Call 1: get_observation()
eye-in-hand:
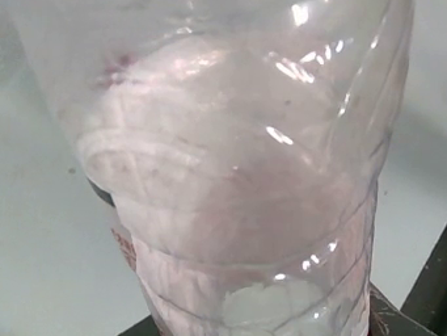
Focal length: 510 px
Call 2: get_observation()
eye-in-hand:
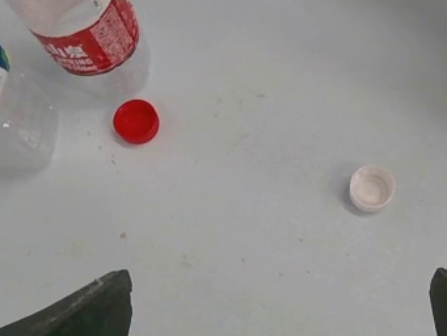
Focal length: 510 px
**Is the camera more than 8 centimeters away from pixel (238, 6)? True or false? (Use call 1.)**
false

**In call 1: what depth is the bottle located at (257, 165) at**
6.9 centimeters

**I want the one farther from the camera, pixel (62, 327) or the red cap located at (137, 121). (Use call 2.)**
the red cap located at (137, 121)

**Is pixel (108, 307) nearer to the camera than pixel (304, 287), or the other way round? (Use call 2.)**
pixel (108, 307)

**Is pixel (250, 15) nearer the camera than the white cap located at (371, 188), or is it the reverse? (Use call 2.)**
the white cap located at (371, 188)

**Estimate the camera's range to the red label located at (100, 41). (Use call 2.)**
34.1 centimeters

